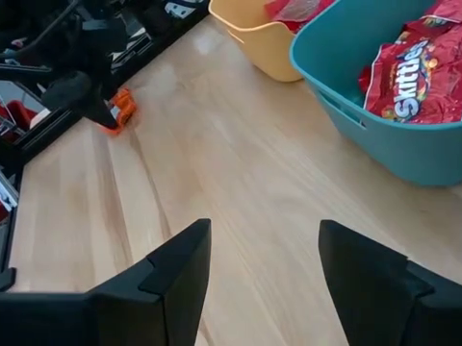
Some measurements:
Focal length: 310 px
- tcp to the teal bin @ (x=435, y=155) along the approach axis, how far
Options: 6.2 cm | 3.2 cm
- 6.2 cm
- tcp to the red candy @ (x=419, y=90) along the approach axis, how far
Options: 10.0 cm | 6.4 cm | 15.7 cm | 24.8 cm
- 10.0 cm
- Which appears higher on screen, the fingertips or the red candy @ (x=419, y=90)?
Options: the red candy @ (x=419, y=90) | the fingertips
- the red candy @ (x=419, y=90)
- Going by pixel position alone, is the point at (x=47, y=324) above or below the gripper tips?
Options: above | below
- below
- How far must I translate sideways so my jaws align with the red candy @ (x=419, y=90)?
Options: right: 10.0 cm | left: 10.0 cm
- right: 10.0 cm
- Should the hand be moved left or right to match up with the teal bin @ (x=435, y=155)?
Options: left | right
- right
